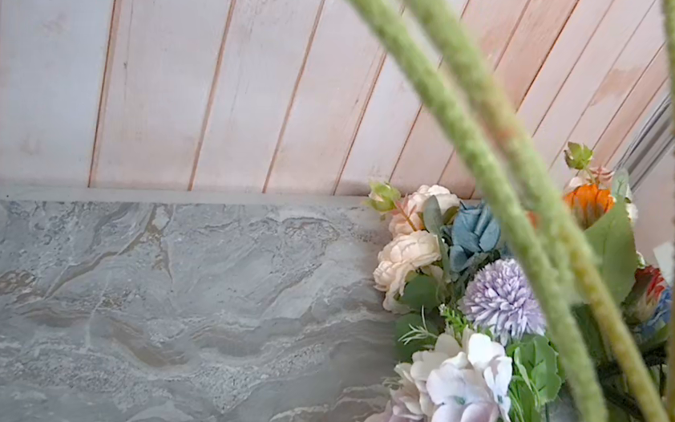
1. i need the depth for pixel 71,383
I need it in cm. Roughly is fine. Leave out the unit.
35
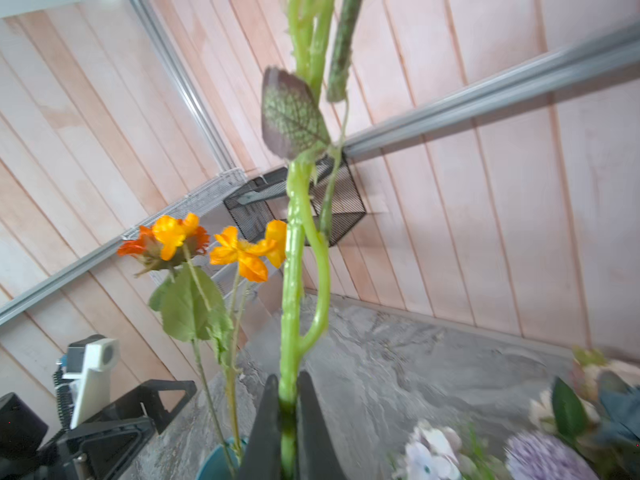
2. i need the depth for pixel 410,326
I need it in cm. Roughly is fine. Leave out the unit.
60
